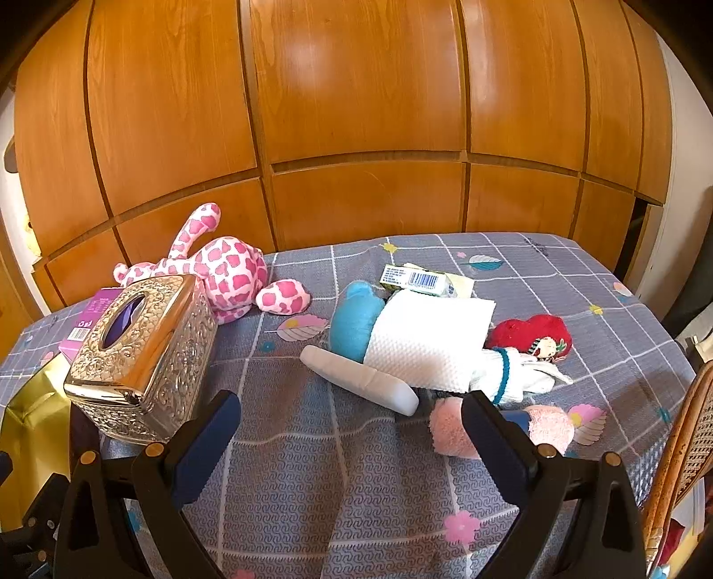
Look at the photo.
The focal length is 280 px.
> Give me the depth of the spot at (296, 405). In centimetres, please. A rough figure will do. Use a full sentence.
Seen from the camera, the spot at (296, 405) lies at a depth of 24 centimeters.
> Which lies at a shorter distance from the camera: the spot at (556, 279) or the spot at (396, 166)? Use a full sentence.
Depth-wise, of the spot at (556, 279) and the spot at (396, 166), the nearer is the spot at (556, 279).
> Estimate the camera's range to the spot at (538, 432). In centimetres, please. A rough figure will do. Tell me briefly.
The spot at (538, 432) sits 16 centimeters from the camera.
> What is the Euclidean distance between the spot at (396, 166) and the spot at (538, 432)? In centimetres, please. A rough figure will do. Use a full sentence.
The spot at (396, 166) and the spot at (538, 432) sit about 47 centimeters from each other.
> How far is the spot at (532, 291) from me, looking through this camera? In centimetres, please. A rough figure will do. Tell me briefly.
The camera depth at the spot at (532, 291) is 35 centimeters.
